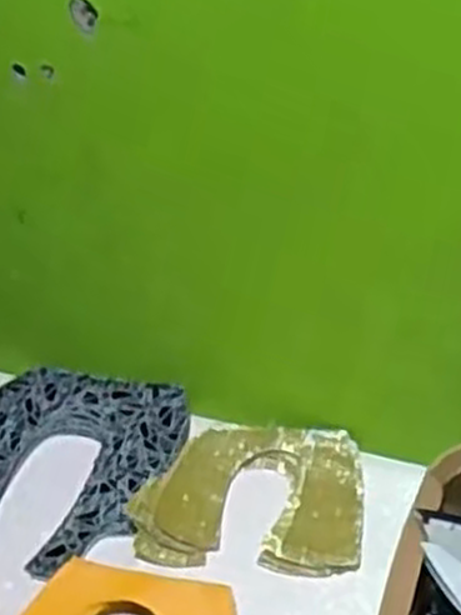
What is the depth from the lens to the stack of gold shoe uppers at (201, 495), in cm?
75.9
